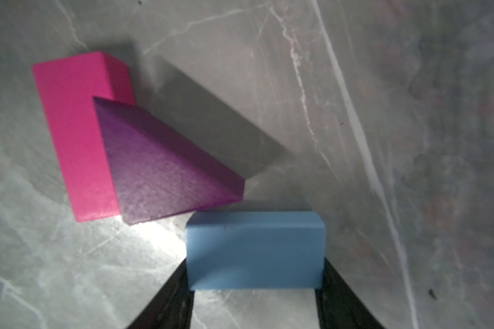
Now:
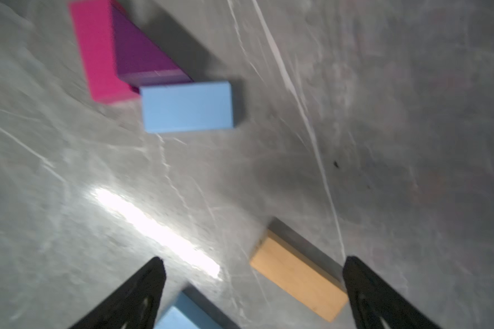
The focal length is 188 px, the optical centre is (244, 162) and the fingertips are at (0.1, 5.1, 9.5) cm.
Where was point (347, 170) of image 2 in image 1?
[446, 300]
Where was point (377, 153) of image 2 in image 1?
[490, 280]
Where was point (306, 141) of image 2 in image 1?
[393, 263]
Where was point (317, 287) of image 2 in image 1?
out of view
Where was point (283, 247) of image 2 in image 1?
out of view
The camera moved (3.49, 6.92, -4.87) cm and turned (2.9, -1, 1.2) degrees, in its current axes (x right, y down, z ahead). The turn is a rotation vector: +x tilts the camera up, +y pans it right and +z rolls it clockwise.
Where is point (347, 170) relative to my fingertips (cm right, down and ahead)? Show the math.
In image 1: (446, 300)
Lens distortion: small
Without the rotation = (446, 300) rotated by (-2.9, 1, -1.2) degrees = (465, 314)
Disparity in y = 314 - 170 = 144 px
Pixels from centre = 314 - 162 = 152 px
Depth = (focal length * move down - pixels from centre * move ahead) / disparity = (188 * 6.92 - 152 * (-4.87)) / 144 = (1300.96 - (-740.24)) / 144 = 2041.2 / 144 = 14.2 cm
Right of the camera = (x - centre x) * depth / focal length = (347 - 244) * 14.2 / 188 = 7.8 cm
Down from the camera = (y - centre y) * depth / focal length = (170 - 162) * 14.2 / 188 = 0.6 cm
From the fingertips = (right, down, depth) - fingertips = (7.8, 0.6, 14.2) - (0.1, 5.1, 9.5) = (7.7, -4.5, 4.7) cm
Between the fingers? no
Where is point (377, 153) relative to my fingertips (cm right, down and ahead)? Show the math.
In image 1: (490, 280)
Lens distortion: small
Without the rotation = (490, 280) rotated by (-2.9, 1, -1.2) degrees = (510, 291)
Disparity in y = 291 - 153 = 138 px
Pixels from centre = 291 - 162 = 129 px
Depth = (focal length * move down - pixels from centre * move ahead) / disparity = (188 * 6.92 - 129 * (-4.87)) / 138 = (1300.96 - (-628.23)) / 138 = 1929.19 / 138 = 14.0 cm
Right of the camera = (x - centre x) * depth / focal length = (377 - 244) * 14.0 / 188 = 9.9 cm
Down from the camera = (y - centre y) * depth / focal length = (153 - 162) * 14.0 / 188 = -0.7 cm
From the fingertips = (right, down, depth) - fingertips = (9.9, -0.7, 14.0) - (0.1, 5.1, 9.5) = (9.8, -5.8, 4.5) cm
Between the fingers? no
